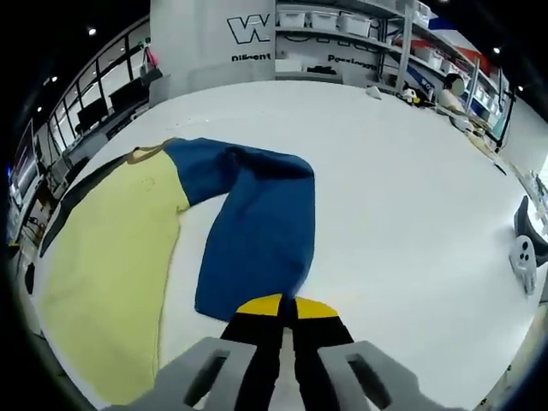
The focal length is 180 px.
**Question:** Is point column 259, row 233 or point column 214, row 274 the nearer one?
**Answer:** point column 214, row 274

**Question:** What's the distance to point column 316, row 304 from the camera position? (Unit: centimetres)
**Answer:** roughly 9.3 centimetres

**Question:** Figure out whether point column 199, row 265 or point column 233, row 208 is nearer the camera.
**Answer:** point column 199, row 265

**Question:** What's the camera's distance to point column 348, row 232? (Unit: centimetres)
**Answer:** roughly 15.8 centimetres

